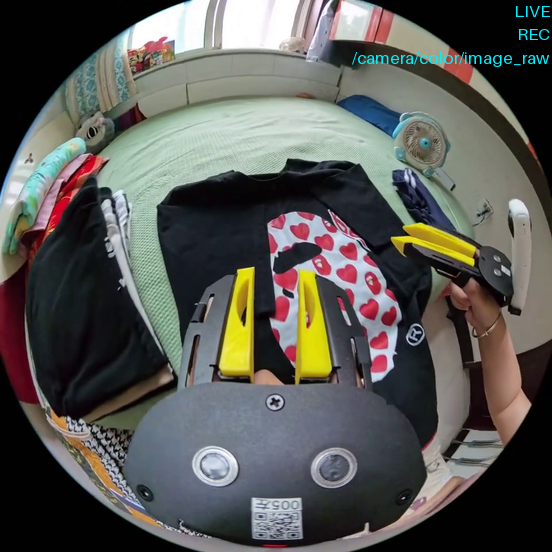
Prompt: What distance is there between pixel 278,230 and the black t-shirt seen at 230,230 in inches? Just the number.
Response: 4.5

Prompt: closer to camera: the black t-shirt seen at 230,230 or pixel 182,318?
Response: pixel 182,318

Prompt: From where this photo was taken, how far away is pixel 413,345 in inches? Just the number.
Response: 11.7

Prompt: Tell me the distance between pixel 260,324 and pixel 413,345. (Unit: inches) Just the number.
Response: 14.8

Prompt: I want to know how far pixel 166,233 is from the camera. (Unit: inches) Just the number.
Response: 12.6

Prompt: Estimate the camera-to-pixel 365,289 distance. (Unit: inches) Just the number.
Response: 13.6

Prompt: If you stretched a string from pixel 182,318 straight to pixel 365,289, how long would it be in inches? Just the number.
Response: 15.6

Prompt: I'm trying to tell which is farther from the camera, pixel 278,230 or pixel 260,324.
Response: pixel 278,230

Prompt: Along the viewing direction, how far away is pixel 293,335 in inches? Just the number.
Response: 12.1

